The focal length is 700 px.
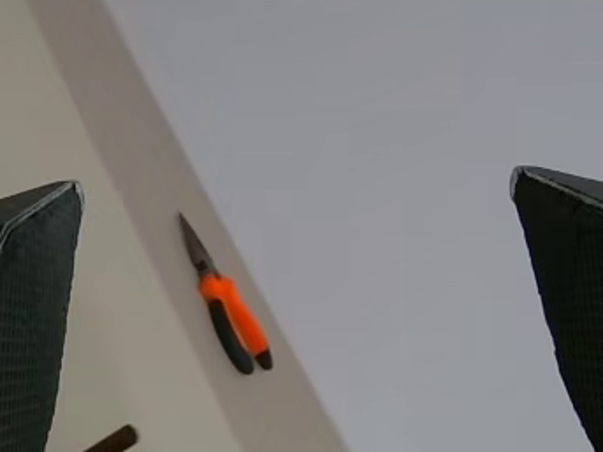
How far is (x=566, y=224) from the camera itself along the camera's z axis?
0.092 metres

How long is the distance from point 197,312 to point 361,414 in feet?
0.649

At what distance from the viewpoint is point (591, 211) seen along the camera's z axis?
3.40 inches

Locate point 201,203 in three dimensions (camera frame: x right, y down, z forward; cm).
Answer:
(-10.3, -2.4, 70.4)

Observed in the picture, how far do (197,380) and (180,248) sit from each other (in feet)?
0.461

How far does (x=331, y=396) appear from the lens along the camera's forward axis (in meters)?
0.671

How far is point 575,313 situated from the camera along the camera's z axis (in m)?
0.091

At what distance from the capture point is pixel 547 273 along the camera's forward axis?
98mm

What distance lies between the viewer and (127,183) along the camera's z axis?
577mm

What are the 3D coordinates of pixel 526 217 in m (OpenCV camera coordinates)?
(0.032, -0.002, 0.105)

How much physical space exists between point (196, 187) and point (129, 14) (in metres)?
0.244

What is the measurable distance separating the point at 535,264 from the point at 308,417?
0.549m

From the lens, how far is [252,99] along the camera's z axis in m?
0.730

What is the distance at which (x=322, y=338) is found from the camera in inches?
26.66

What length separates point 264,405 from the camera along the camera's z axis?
0.567 m

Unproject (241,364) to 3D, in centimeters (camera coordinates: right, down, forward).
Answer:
(-4.8, 10.8, 55.6)

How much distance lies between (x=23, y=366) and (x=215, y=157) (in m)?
0.669
